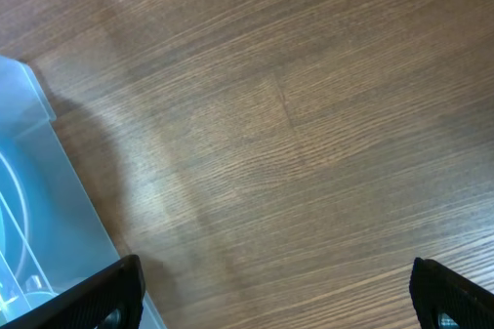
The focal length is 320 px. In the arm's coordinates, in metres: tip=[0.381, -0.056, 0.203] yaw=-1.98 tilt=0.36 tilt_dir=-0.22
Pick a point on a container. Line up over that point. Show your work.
Container: at (44, 244)
Going straight down, the gripper lands at: (301, 175)
Error right in the image ≈ -0.214 m
Error up in the image ≈ -0.056 m
Image right, in the arm's axes = (cos(yaw), sin(yaw)) = (cos(-1.98), sin(-1.98)) = (-0.398, -0.917)
Image up, in the arm's axes = (-sin(yaw), cos(yaw)) = (0.917, -0.398)
Move = error right × image right + error up × image up = -0.214 × (-0.398, -0.917) + (-0.056) × (0.917, -0.398) = (0.034, 0.219) m
Target = tip + move = (0.381, -0.056) + (0.034, 0.219) = (0.415, 0.163) m
Distance to move = √(0.034² + 0.219²) = 0.222 m
Lined up before moving (within 0.02 m)? 0.222 ≥ 0.02, so no
